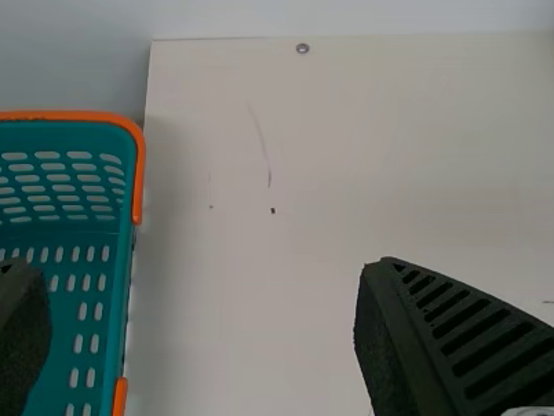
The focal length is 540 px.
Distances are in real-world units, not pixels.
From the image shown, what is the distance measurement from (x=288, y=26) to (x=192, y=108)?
0.150 meters

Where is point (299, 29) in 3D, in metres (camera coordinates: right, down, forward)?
(0.025, -0.202, 0.619)

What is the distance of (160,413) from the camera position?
1.371 ft

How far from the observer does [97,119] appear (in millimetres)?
499

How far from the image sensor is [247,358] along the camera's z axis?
442 millimetres

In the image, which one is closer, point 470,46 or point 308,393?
point 308,393

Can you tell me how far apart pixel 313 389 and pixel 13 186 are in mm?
377

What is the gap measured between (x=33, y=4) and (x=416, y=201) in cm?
44.7

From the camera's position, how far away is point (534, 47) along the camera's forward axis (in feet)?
2.050

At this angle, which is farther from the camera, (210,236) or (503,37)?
(503,37)

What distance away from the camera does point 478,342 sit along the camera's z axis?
0.091 metres

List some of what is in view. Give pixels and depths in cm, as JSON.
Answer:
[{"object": "teal basket", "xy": [64, 240], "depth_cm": 63.6}]

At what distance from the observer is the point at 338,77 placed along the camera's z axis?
0.596 meters

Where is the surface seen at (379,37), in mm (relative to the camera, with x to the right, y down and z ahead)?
(116, -194, 627)

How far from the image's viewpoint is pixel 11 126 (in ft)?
1.617

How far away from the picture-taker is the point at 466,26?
0.630m

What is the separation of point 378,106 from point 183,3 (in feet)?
0.771
